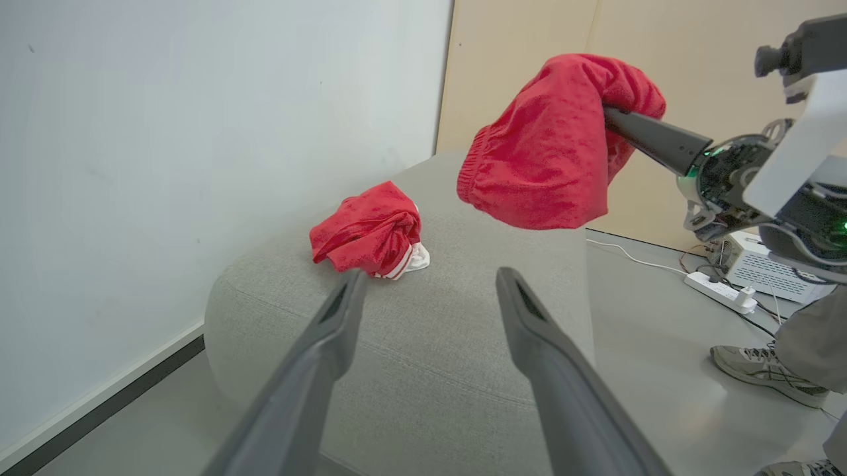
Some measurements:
### Hey, how wide's the red fabric seen at (366,235)?
133 mm

